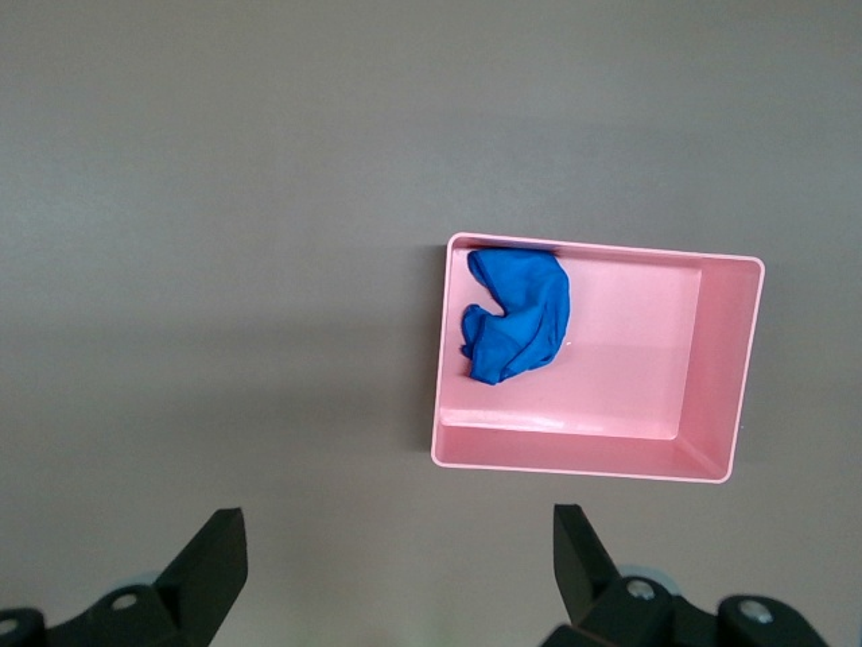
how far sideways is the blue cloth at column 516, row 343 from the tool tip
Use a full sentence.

The horizontal offset in the image from the tool tip to the blue cloth at column 516, row 343 is 0.106 meters right.

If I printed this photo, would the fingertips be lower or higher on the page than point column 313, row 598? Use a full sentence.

In the photo, the fingertips appear higher than point column 313, row 598.

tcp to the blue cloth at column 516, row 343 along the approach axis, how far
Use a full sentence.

Only counting the approach direction, the blue cloth at column 516, row 343 is forward of the fingertip plane by 0.417 meters.

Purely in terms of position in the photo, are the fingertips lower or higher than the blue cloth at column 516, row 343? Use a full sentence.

In the photo, the fingertips appear lower than the blue cloth at column 516, row 343.

